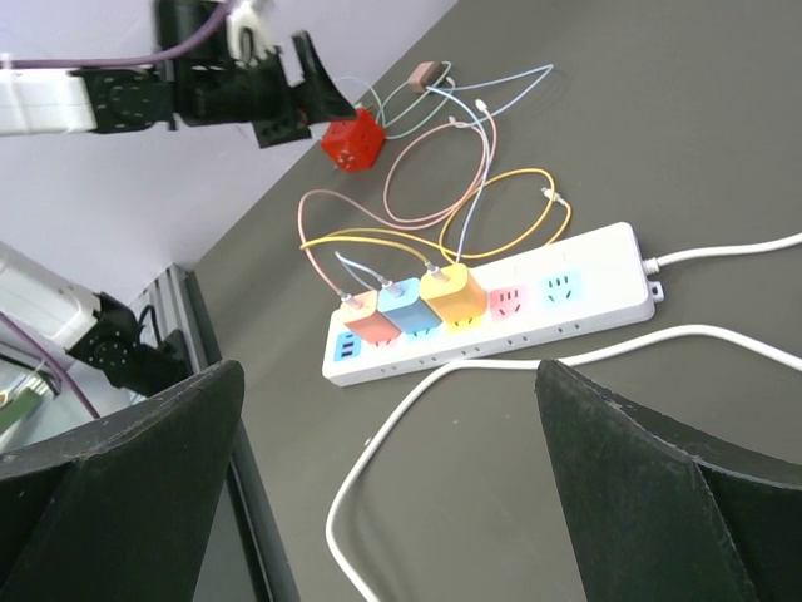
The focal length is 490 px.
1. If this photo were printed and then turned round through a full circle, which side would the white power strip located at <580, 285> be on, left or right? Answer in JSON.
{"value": "right"}
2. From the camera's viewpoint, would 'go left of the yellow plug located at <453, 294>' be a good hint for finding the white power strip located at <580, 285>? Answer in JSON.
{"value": "no"}
